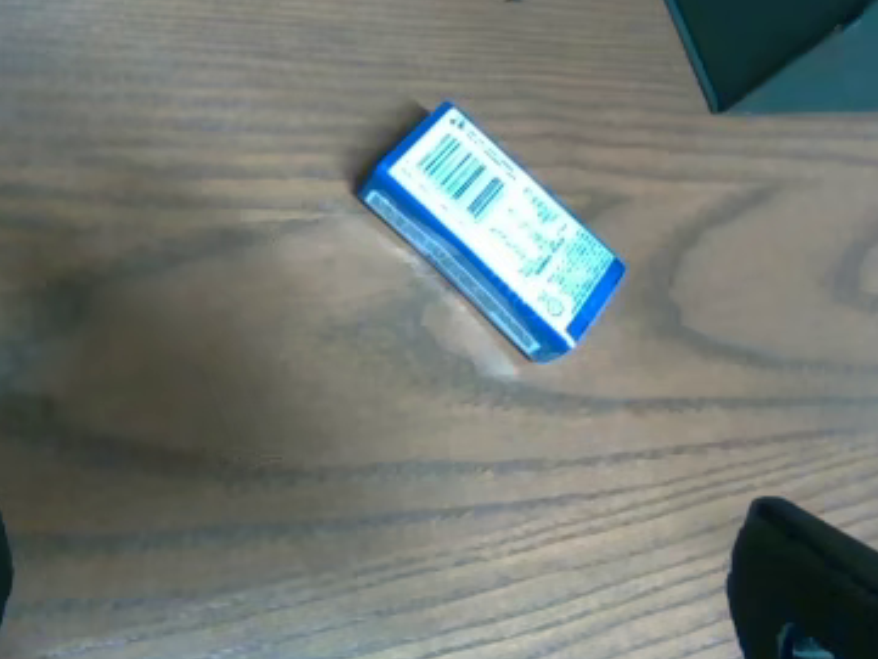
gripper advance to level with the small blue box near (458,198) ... 0.14 m.
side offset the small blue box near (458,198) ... 0.03 m right.
